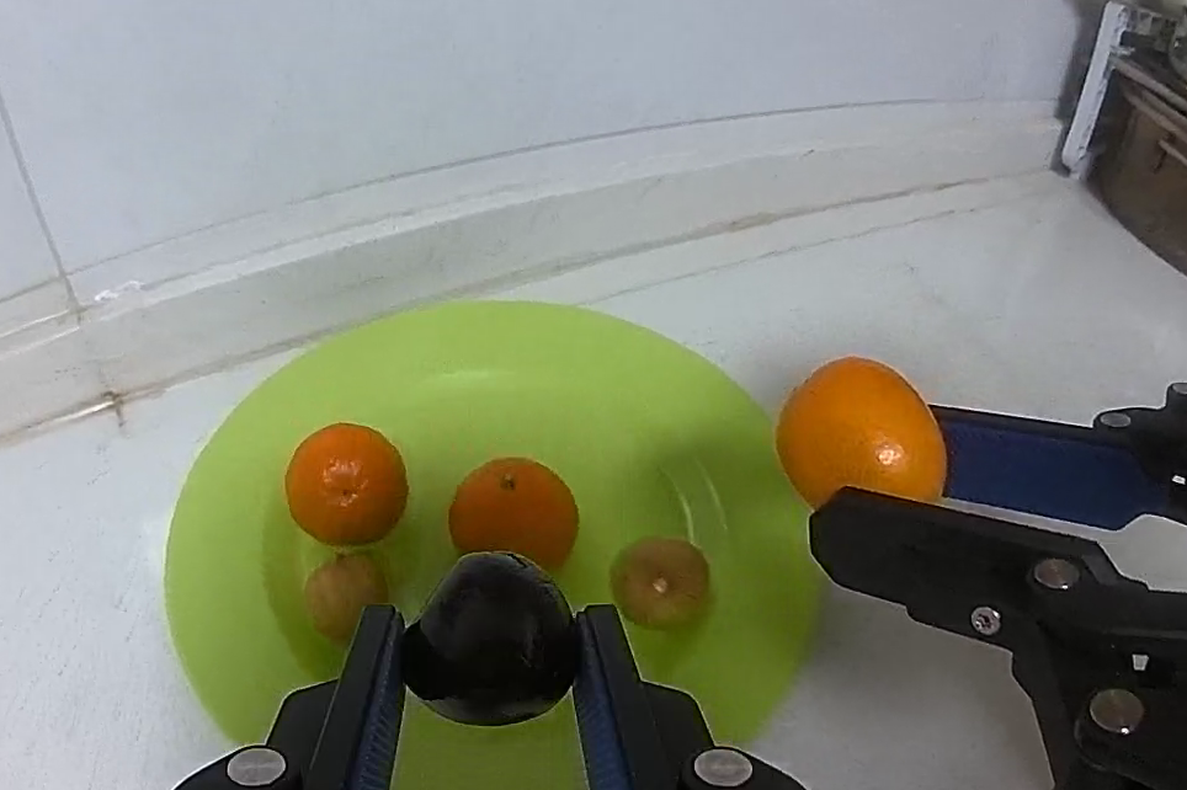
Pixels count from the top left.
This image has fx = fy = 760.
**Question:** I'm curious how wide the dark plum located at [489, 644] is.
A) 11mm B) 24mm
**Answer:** B)

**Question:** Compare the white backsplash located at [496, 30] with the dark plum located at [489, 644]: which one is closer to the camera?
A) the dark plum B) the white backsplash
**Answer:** A)

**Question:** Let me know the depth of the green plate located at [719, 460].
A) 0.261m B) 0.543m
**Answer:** A)

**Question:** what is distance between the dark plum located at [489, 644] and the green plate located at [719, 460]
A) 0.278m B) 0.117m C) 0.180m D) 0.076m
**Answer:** C)

